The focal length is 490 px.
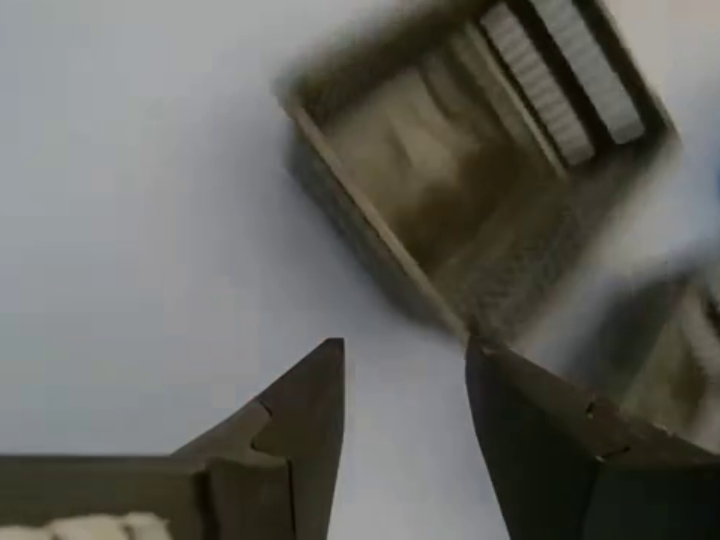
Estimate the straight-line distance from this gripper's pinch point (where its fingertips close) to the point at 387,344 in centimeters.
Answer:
10.3

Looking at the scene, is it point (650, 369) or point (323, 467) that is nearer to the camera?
point (323, 467)

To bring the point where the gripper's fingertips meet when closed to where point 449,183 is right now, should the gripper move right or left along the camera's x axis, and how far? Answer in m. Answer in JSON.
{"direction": "right", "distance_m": 0.032}

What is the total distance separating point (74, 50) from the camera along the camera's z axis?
0.576ft

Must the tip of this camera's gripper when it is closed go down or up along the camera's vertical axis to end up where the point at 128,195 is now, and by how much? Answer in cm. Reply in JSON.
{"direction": "up", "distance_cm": 4.6}

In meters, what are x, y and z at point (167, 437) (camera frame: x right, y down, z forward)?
(-0.067, 0.058, 0.167)

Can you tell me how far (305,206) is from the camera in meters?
0.206

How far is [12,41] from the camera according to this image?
0.548ft

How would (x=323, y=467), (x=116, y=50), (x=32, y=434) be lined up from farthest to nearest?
1. (x=116, y=50)
2. (x=32, y=434)
3. (x=323, y=467)

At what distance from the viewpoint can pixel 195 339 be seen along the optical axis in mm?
176

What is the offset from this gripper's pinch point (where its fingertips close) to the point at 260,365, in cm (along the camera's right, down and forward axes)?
(-4.8, 1.7, 7.6)

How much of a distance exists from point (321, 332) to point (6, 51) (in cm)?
15.0

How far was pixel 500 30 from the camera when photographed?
0.781 feet

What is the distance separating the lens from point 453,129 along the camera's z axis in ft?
0.778

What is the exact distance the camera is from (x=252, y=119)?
0.202 metres

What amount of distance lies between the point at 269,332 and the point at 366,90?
11.1cm

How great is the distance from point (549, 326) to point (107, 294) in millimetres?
206

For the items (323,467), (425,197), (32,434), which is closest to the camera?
(323,467)

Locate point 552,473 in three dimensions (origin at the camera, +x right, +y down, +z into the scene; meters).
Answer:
(0.027, 0.029, 0.068)

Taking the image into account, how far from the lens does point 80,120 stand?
172mm

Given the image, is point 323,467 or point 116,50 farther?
point 116,50

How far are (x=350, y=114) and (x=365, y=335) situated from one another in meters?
0.097

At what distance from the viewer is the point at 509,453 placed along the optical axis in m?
0.082

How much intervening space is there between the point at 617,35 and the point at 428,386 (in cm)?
17.3

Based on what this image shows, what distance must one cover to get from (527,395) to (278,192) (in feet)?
0.485

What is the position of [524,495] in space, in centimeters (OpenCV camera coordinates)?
(2.6, 3.6, 7.7)

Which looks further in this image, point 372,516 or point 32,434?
point 372,516
